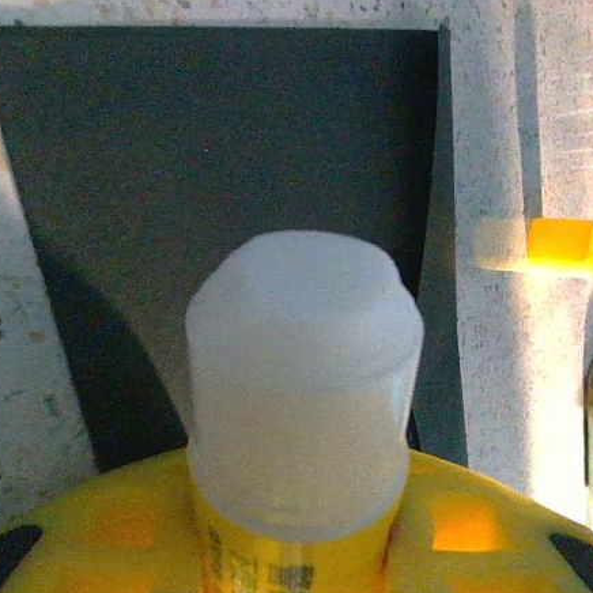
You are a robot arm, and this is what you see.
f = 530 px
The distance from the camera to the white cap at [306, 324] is 4.5 centimeters.
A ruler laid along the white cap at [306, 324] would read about 3.0 centimeters.
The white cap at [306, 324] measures 2.1 centimeters across.
